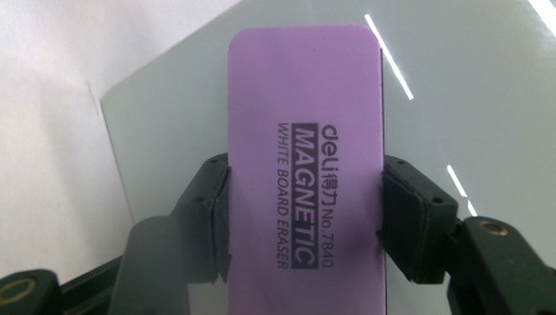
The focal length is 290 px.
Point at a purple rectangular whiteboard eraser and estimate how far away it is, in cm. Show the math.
Pixel: (306, 148)
Edges: (231, 169), (382, 169)
Apparent span = 382 - 231 = 151 px
Real span ≈ 4.2 cm
Distance from the camera = focal length * real span / apparent span = 290 * 4.2 / 151 = 8.1 cm
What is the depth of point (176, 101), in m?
0.148
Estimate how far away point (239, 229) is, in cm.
7.9
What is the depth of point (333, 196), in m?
0.078
